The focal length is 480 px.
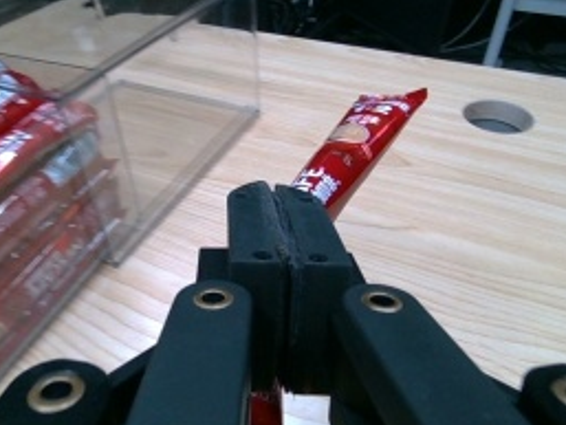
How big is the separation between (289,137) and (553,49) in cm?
191.9

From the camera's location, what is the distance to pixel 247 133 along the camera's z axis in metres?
0.37

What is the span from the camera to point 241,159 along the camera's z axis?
34.9cm

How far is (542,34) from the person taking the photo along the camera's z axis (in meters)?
1.99

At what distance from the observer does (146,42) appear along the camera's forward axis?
0.23 metres

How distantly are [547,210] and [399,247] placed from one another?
0.323ft

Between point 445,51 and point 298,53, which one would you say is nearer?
point 298,53

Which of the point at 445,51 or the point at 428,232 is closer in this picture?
the point at 428,232

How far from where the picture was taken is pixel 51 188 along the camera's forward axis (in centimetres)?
21.2

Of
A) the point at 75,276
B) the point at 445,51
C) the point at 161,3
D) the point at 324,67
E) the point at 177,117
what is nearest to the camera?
the point at 75,276

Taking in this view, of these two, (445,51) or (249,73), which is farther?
(445,51)

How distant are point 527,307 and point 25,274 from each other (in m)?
0.24

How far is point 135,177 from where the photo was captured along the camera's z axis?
26.2cm

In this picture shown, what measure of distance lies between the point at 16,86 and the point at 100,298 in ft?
0.38

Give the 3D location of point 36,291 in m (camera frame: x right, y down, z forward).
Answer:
(-0.119, 0.038, 0.220)

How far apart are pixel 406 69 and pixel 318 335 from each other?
1.366 feet

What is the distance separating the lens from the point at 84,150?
0.716 feet

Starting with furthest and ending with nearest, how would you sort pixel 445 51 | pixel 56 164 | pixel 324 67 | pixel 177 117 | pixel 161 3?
1. pixel 445 51
2. pixel 324 67
3. pixel 161 3
4. pixel 177 117
5. pixel 56 164

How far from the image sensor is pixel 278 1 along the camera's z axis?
1755mm

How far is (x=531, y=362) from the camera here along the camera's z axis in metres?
0.23

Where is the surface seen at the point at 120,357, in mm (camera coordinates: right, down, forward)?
(-79, 70, 225)

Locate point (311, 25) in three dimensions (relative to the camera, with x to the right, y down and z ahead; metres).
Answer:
(0.105, -0.723, 1.860)

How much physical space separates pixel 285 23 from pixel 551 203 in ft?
5.41
